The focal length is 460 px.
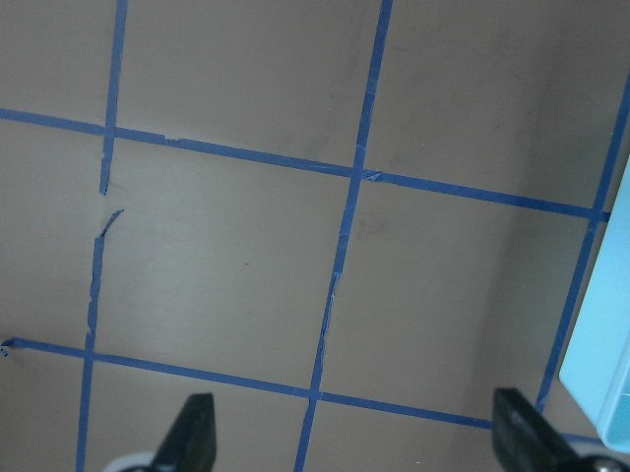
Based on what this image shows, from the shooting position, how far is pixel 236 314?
0.481 m

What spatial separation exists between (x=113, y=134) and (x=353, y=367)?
1.119 feet

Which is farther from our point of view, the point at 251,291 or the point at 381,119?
the point at 251,291

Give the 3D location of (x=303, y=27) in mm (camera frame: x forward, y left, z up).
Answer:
(427, 12, 195)

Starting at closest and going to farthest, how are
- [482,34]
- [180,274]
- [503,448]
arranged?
[503,448], [482,34], [180,274]

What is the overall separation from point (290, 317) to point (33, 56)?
14.16 inches

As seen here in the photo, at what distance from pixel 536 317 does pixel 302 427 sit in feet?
0.901

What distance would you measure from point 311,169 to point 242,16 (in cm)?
15.6

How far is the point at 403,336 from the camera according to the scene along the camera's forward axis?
47.9cm

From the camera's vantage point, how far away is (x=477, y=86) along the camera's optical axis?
43.1cm

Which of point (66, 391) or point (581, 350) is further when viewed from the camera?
point (66, 391)

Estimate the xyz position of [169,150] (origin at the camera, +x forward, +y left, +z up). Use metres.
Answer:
(0.452, 0.145, 0.084)

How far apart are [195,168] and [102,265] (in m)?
0.143

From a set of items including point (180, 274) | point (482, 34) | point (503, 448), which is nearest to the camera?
point (503, 448)

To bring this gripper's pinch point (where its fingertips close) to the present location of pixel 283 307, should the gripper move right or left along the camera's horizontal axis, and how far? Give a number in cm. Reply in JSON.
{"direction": "left", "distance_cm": 4.6}

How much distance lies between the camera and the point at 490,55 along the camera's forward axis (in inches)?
16.76

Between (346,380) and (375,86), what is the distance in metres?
0.303

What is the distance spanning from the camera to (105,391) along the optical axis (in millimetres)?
503

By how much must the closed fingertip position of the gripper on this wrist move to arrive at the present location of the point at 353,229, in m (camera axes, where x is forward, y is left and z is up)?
(0.300, -0.025, 0.064)

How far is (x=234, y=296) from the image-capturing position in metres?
0.477

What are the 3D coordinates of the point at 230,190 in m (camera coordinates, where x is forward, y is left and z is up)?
(0.457, 0.086, 0.046)

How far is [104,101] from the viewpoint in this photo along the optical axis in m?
0.446

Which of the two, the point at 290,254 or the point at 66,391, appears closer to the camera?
the point at 290,254

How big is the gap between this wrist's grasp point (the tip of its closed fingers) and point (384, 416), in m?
0.368

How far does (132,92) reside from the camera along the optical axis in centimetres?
44.3

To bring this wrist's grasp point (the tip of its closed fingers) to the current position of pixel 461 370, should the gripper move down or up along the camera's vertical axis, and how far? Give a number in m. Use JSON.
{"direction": "down", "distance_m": 0.084}

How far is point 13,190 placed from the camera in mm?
465
